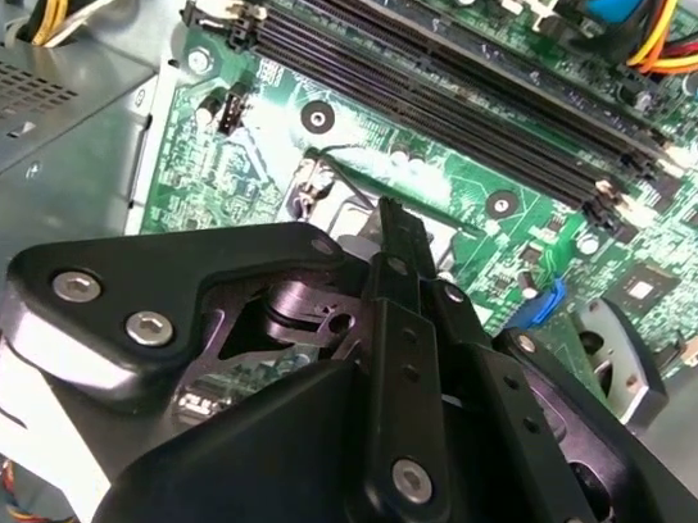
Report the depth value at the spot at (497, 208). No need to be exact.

around 192mm

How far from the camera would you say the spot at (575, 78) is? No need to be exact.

around 163mm

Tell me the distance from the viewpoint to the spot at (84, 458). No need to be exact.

around 65mm

